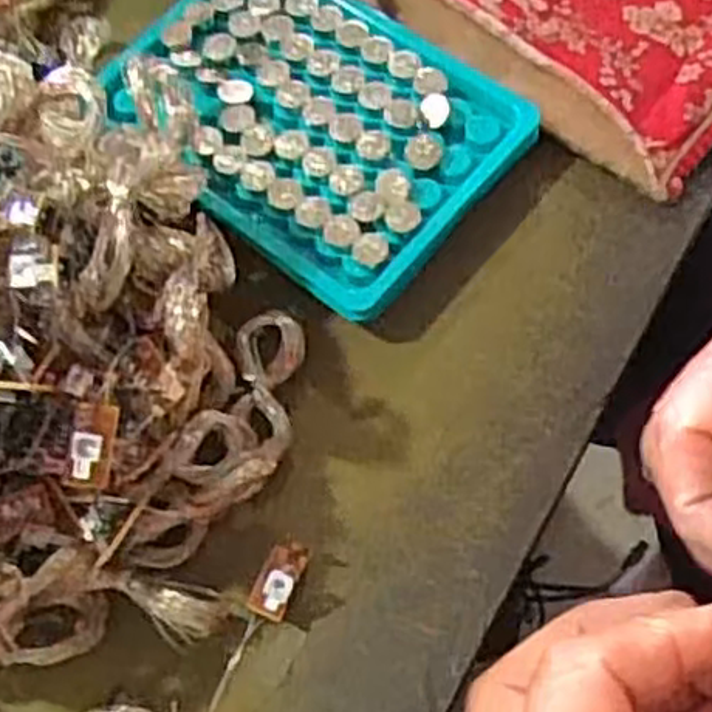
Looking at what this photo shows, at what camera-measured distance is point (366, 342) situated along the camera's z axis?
12.82 inches

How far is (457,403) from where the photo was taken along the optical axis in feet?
1.031

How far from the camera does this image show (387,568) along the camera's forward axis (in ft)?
0.972

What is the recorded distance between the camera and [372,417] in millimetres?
316

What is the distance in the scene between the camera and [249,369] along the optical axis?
0.322 metres

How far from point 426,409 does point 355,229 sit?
0.060 metres

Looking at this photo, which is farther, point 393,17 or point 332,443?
point 393,17

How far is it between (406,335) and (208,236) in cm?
6.9

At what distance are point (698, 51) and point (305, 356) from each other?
0.171m

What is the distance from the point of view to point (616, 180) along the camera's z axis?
33.9 cm

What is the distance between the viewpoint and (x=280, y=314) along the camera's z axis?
1.066 ft

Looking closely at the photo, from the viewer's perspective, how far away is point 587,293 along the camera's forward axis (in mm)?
327

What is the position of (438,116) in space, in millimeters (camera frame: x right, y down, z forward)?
(28, -79, 338)

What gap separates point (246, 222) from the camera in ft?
1.077

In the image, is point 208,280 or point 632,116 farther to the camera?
point 632,116

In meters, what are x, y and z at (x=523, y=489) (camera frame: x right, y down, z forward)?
(0.050, 0.040, 0.302)

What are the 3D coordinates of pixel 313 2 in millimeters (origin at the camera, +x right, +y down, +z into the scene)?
(-15, -124, 361)

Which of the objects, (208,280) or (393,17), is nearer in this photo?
(208,280)

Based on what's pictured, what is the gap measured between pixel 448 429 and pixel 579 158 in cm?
10.5

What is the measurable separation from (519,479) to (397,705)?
7.3 cm

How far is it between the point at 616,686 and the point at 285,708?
0.101 meters
